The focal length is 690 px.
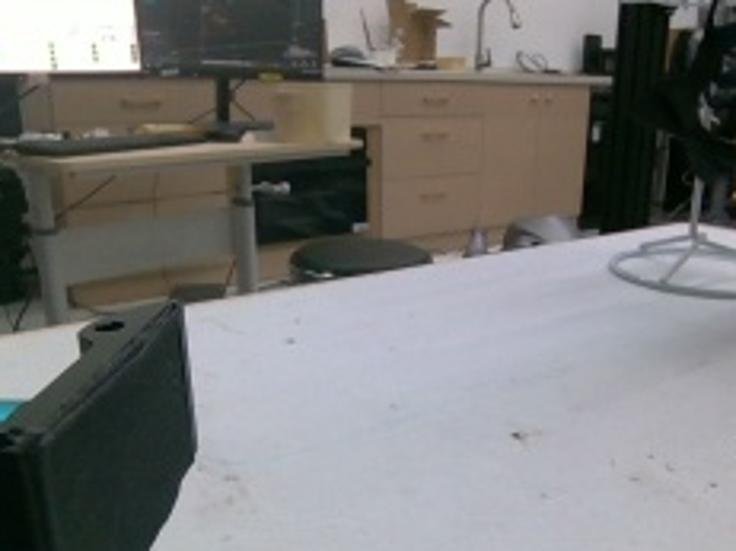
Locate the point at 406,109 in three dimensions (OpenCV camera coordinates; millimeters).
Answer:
(169, -714, 3023)

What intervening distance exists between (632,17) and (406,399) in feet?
3.641

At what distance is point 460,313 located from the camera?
0.435 m

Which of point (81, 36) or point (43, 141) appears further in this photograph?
point (81, 36)

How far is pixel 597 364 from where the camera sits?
0.352 m

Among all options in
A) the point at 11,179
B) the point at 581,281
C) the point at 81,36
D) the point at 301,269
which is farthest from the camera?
the point at 11,179

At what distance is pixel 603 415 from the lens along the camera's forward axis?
0.295 meters

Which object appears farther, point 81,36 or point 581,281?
point 81,36

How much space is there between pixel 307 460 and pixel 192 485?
0.142ft

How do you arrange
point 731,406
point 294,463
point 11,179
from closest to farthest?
point 294,463
point 731,406
point 11,179

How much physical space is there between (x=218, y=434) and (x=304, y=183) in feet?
8.648

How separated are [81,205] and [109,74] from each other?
81.3 centimetres

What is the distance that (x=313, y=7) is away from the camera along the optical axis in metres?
2.025

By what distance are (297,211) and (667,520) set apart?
2.730 meters

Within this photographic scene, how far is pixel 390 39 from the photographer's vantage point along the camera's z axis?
10.597ft

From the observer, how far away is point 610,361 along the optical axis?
354mm

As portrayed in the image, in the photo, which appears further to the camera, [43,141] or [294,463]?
[43,141]

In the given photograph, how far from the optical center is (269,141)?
176.1 cm

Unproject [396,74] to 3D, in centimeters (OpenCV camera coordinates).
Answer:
(12.2, -82.8, 289.7)

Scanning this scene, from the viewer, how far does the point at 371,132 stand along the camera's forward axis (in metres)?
2.979

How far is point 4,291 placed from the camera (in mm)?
2588

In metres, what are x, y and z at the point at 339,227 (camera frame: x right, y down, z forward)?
(-0.120, -0.204, 3.020)

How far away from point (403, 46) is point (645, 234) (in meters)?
2.616
